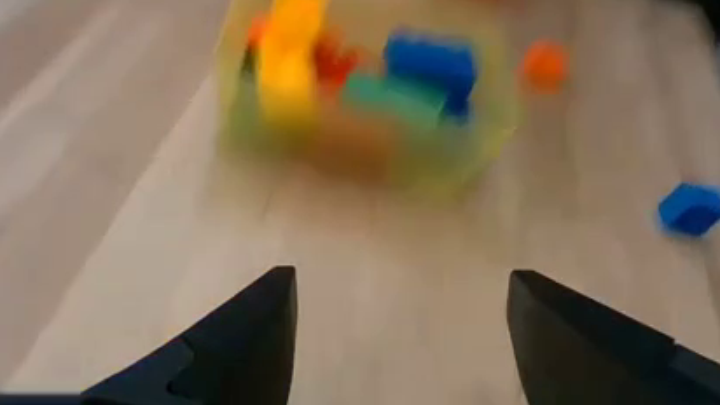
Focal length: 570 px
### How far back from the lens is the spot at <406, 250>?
0.345 m

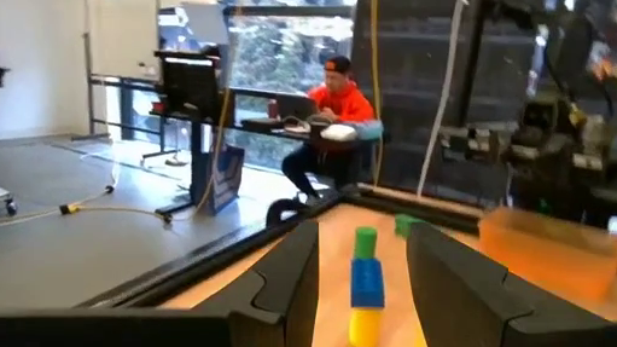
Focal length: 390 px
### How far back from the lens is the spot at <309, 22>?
3.833 m

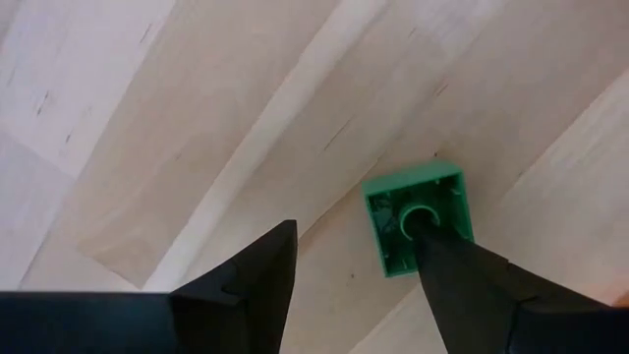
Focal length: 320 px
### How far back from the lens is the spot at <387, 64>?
0.113 m

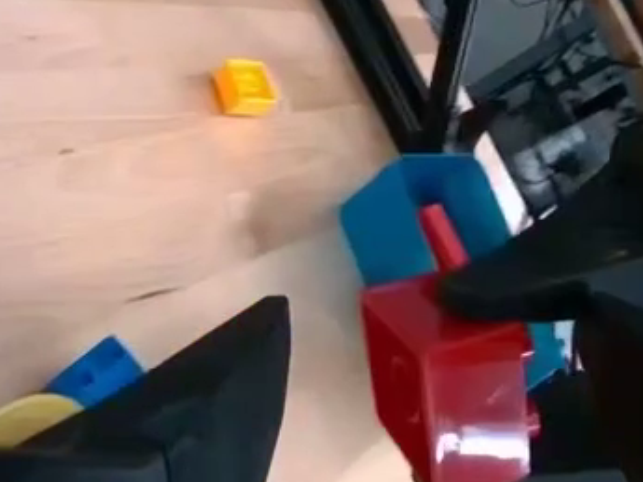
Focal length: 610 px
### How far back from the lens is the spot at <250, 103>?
0.421 m

